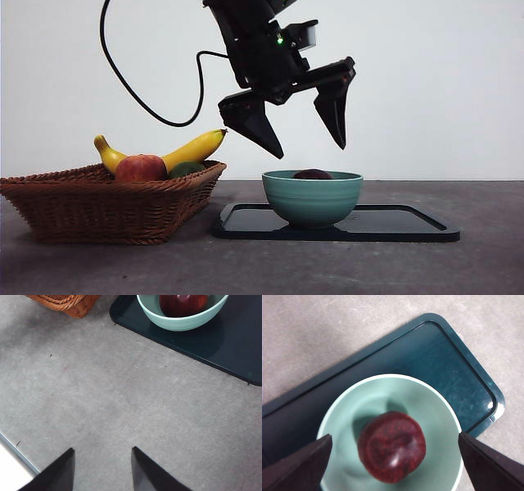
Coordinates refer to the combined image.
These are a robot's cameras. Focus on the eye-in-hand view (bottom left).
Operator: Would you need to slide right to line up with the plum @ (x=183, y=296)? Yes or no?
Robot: yes
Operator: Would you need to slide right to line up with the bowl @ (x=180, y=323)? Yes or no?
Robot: yes
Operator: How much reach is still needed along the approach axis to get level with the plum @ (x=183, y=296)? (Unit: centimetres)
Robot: 21.9 cm
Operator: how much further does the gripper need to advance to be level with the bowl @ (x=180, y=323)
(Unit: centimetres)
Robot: 19.4 cm
